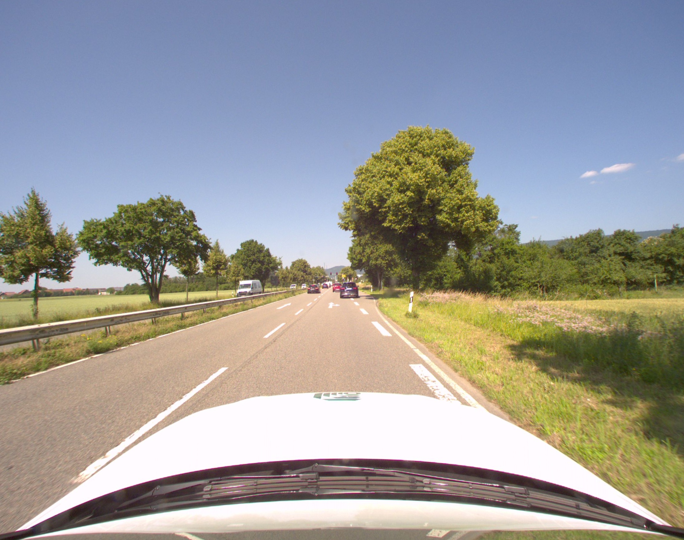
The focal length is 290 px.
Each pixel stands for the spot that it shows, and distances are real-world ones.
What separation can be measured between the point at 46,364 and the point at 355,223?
20695 millimetres

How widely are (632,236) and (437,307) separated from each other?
39.2 meters

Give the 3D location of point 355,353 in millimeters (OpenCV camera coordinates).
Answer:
(283, 1780, 6203)

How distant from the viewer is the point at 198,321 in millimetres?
11554

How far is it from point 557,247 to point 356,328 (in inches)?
1774

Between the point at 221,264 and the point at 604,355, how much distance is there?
174 feet

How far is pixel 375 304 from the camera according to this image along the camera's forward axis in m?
20.8

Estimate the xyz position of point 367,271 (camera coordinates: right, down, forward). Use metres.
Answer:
(5.08, 0.26, 58.48)

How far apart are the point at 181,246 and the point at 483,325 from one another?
2866 centimetres

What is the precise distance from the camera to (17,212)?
2007cm

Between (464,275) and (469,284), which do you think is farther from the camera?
(464,275)

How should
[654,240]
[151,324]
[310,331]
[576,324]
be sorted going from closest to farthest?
[576,324] → [310,331] → [151,324] → [654,240]

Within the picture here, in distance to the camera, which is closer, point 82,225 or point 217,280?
point 82,225

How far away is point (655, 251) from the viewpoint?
36.5 metres

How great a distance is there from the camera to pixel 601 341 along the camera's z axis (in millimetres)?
5197

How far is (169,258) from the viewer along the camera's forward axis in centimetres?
3410

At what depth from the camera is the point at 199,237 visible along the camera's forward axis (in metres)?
31.8

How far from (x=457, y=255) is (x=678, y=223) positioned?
2694 cm

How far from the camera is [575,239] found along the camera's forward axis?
4175 cm

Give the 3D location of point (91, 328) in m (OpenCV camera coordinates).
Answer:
(-6.62, 1.52, 7.39)

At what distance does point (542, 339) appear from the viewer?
6112mm

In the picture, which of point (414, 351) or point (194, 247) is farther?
point (194, 247)

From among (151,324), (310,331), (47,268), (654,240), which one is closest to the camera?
(310,331)
